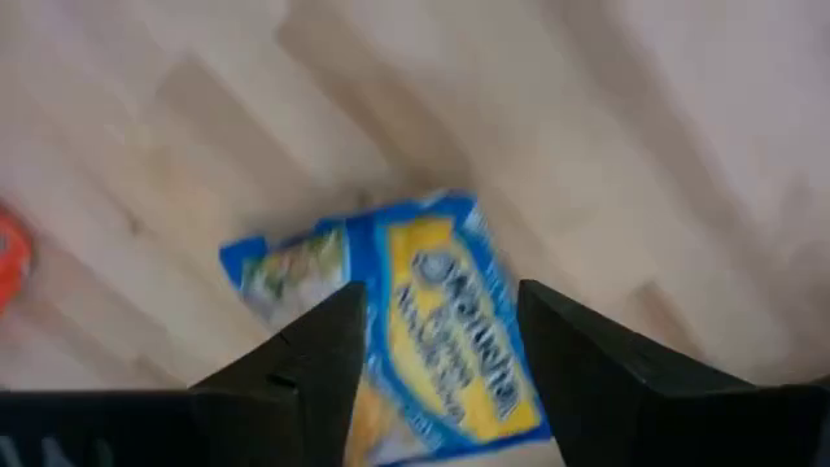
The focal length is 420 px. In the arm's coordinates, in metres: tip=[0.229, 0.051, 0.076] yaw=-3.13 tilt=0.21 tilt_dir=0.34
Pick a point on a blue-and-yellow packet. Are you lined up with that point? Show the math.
Blue-and-yellow packet: pixel (415, 318)
Spot straight below the gripper: (473, 212)
Offset right in the image: about -0.020 m
Offset up in the image: about -0.044 m
Image right, in the arm's axes = (cos(yaw), sin(yaw)) = (cos(-3.13), sin(-3.13)) = (-1.000, -0.012)
Image up, in the arm's axes = (-sin(yaw), cos(yaw)) = (0.012, -1.000)
Move = offset right * image right + offset up * image up = -0.020 * (-1.000, -0.012) + (-0.044) * (0.012, -1.000) = (0.019, 0.044) m
New position = tip + move = (0.229, 0.051) + (0.019, 0.044) = (0.248, 0.095) m
Length of the move = sqrt(0.019^2 + 0.044^2) = 0.048 m
Lined up (within 0.02 m)? 0.048 >= 0.02, so no
